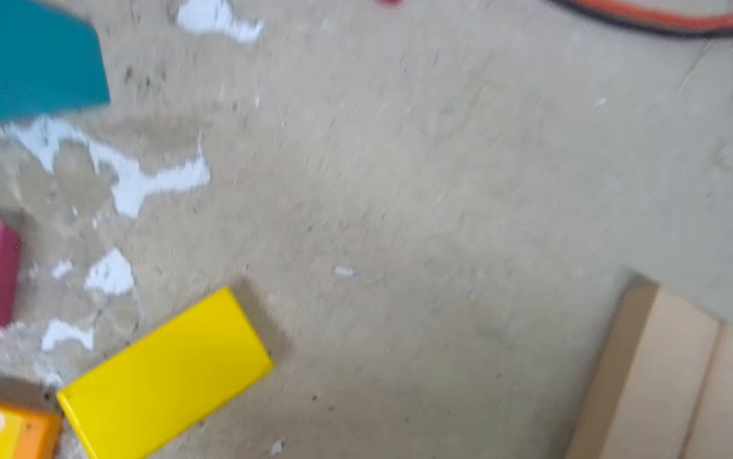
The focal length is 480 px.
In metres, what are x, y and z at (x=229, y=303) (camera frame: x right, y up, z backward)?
(-0.041, -0.021, -0.139)

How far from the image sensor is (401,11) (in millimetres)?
207

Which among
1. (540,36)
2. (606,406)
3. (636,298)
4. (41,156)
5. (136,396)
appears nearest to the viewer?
(136,396)

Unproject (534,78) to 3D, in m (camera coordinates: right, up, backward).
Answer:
(0.060, 0.052, -0.218)

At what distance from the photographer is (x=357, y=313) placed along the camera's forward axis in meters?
0.167

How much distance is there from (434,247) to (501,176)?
38 mm

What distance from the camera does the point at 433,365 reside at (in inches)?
6.73

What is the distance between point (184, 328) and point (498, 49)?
0.158m

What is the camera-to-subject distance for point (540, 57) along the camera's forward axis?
0.727 feet

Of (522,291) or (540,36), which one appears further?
(540,36)

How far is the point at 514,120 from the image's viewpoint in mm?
209

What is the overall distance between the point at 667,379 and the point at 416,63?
0.432 feet

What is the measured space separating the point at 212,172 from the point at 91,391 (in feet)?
0.260

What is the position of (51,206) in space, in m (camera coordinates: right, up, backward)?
(-0.102, 0.008, -0.142)

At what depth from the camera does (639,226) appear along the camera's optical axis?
214mm

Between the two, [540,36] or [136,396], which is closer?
[136,396]

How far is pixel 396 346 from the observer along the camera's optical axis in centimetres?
16.9

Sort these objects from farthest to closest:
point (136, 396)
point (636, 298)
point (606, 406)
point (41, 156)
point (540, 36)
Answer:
point (540, 36) > point (636, 298) > point (606, 406) > point (41, 156) > point (136, 396)

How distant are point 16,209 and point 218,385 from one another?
0.283 ft

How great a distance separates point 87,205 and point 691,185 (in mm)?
226

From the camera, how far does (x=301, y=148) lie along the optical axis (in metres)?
0.178

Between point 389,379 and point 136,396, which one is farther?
point 389,379

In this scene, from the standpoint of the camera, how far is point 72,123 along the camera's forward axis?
5.99 inches
